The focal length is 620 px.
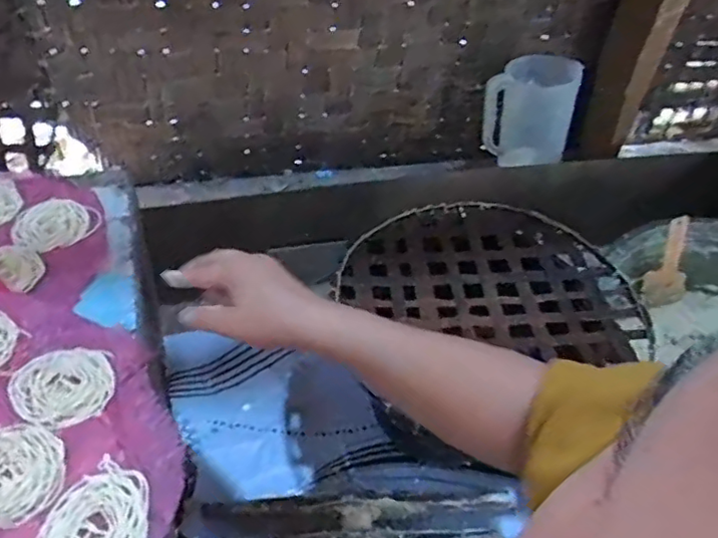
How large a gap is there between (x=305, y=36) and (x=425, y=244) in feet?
1.13

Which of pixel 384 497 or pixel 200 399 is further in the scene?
pixel 200 399

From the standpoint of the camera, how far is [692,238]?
2.735ft

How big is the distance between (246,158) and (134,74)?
199 millimetres

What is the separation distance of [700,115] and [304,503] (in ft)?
3.14

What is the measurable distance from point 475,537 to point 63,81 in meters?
0.75

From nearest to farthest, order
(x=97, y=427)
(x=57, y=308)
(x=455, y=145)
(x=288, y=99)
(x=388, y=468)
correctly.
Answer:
(x=97, y=427) → (x=57, y=308) → (x=388, y=468) → (x=288, y=99) → (x=455, y=145)

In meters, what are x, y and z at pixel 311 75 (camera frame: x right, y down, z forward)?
(-0.067, -0.273, 0.880)

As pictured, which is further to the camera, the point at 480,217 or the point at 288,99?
the point at 288,99

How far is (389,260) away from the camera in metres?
0.70

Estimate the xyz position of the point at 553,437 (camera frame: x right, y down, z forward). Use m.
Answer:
(0.116, 0.100, 0.371)

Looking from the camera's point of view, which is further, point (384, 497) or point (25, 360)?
point (384, 497)

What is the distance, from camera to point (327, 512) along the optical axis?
2.126 ft

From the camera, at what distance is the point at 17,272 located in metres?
0.59

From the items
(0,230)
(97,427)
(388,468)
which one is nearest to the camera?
(97,427)

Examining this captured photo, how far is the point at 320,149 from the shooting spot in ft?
3.24

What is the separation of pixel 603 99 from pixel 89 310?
2.832 ft

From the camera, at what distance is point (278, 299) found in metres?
0.46

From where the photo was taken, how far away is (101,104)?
859mm

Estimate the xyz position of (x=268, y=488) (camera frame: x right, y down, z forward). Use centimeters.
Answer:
(-10.4, 25.2, 71.6)

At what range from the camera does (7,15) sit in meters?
0.75

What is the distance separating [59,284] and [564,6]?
0.76 meters

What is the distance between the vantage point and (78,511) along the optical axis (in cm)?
43.7
